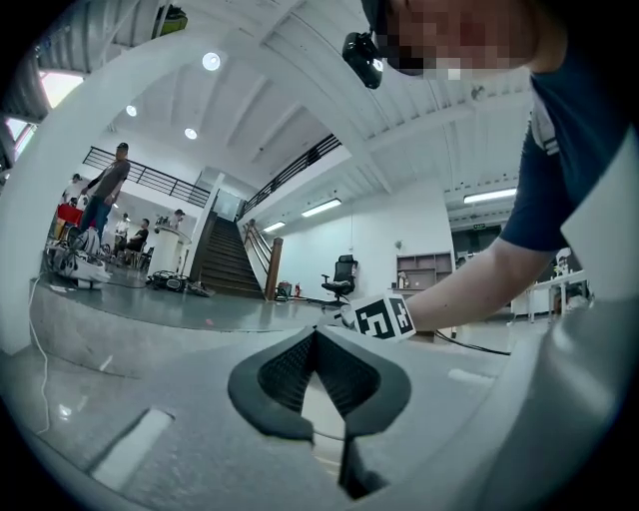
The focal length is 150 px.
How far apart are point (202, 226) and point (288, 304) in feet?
6.57

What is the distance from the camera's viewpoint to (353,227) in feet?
11.50

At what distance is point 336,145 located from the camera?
291.1 centimetres

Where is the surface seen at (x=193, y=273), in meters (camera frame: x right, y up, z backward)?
(-1.883, -0.298, -1.914)

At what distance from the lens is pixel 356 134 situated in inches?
76.08

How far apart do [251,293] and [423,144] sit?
415.7cm

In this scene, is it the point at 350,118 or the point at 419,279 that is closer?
the point at 350,118

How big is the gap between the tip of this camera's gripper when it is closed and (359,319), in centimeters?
13.1

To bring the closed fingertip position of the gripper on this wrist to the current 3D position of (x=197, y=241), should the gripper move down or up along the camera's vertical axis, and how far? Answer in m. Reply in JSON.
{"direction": "up", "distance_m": 0.266}

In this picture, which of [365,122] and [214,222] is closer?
[365,122]

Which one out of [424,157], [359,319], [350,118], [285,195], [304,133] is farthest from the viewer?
[304,133]

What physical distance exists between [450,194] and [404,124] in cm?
218.2

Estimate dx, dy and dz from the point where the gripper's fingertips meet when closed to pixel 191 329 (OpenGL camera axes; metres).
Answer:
(-0.610, -0.309, -0.444)

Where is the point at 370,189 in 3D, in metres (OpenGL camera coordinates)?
(1.267, 1.538, -3.263)

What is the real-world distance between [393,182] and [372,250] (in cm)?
155.6

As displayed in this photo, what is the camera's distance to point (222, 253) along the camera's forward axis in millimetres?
3483

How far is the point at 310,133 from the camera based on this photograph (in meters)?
4.47

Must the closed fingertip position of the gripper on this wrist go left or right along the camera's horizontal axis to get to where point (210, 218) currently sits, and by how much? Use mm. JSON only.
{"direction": "left", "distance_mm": 1784}

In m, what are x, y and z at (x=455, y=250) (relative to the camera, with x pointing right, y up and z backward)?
(4.380, 0.142, -3.768)

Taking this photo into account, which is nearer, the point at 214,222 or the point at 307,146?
the point at 214,222

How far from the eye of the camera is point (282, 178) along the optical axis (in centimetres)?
463.5

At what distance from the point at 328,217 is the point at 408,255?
2391mm

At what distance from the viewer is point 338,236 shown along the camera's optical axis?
3.76 meters

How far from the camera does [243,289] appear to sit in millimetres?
2716

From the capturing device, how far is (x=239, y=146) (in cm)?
534.0

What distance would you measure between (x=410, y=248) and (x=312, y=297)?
8.534 feet

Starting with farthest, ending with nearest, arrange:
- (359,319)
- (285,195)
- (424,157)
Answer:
(285,195)
(424,157)
(359,319)
